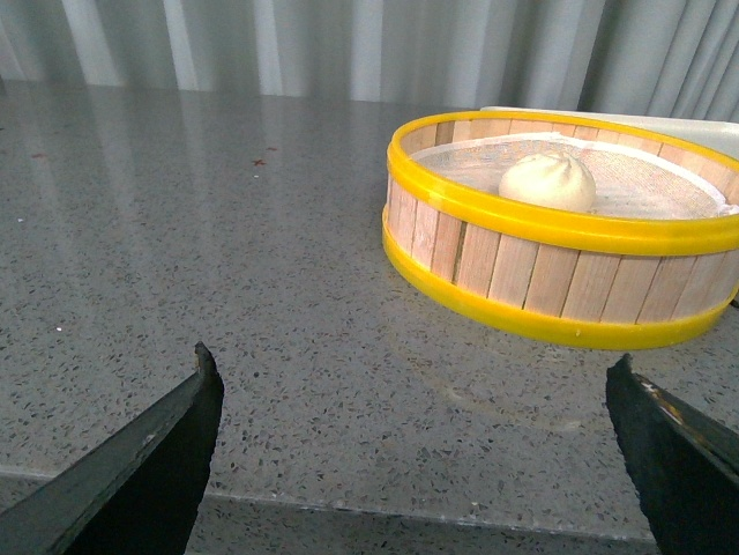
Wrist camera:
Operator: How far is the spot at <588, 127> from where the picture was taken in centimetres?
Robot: about 37.1 cm
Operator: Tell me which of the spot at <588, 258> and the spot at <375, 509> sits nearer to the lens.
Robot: the spot at <375, 509>
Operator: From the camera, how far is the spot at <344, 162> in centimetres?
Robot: about 47.1 cm
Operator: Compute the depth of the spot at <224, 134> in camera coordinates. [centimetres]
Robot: about 54.6 cm
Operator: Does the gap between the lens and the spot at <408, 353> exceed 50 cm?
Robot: nope
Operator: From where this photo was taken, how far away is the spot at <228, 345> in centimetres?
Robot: about 21.9 cm
